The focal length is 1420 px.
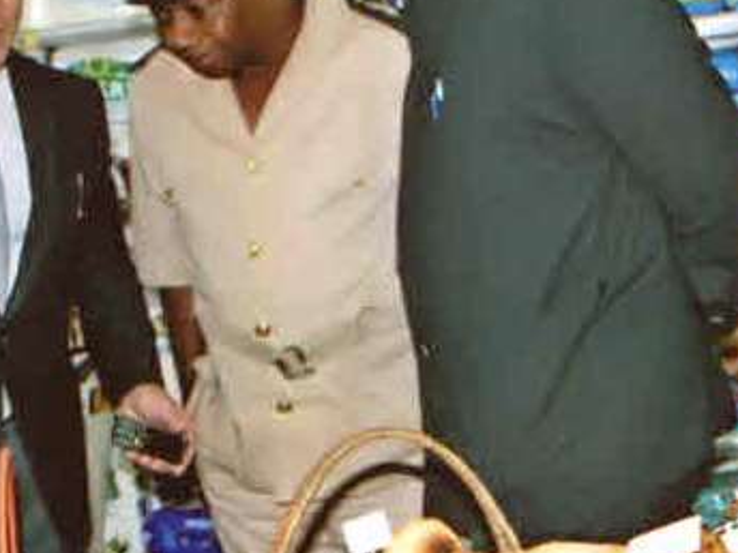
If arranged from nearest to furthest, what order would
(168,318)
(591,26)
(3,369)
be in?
(591,26) < (3,369) < (168,318)

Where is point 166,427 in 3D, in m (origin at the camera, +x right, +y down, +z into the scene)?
(-0.36, 0.27, 2.50)

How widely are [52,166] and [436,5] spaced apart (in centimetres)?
85

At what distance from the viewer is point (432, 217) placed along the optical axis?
2021 mm

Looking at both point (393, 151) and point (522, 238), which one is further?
point (393, 151)

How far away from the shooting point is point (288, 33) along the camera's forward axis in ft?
8.36

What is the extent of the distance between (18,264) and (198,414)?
0.51 meters

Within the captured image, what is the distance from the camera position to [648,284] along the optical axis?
1.99m

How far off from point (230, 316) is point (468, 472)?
1.14 meters

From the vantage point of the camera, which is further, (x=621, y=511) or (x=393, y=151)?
(x=393, y=151)

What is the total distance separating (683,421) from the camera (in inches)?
78.8

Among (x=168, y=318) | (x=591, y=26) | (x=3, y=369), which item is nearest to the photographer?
(x=591, y=26)

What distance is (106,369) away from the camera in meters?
2.69

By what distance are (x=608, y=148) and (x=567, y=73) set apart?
13cm

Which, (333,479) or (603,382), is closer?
(603,382)

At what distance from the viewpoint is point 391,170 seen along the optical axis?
8.33ft

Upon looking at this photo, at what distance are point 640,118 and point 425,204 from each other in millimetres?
328

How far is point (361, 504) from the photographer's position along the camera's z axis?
268cm

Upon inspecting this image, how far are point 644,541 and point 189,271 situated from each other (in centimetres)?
141

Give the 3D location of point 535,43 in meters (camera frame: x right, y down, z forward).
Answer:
(0.23, -0.32, 1.93)

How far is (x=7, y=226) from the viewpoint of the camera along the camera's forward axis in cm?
248

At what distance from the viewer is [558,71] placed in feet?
6.34

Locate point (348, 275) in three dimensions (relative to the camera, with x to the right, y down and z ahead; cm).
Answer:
(-4, 0, 254)
